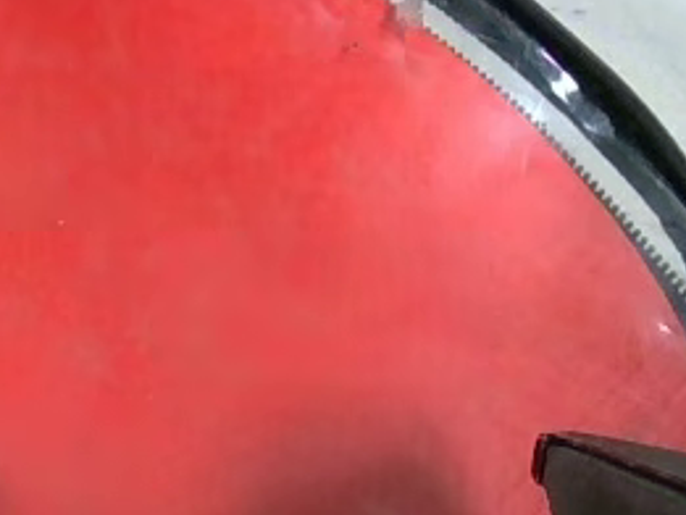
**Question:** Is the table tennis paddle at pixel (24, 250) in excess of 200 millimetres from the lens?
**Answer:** nope

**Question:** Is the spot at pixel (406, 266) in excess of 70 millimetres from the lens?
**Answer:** yep

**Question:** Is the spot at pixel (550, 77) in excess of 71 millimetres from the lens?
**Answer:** yep

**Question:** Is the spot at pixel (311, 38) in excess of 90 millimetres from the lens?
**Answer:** yep

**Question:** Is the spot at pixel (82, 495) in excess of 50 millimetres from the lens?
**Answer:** yep

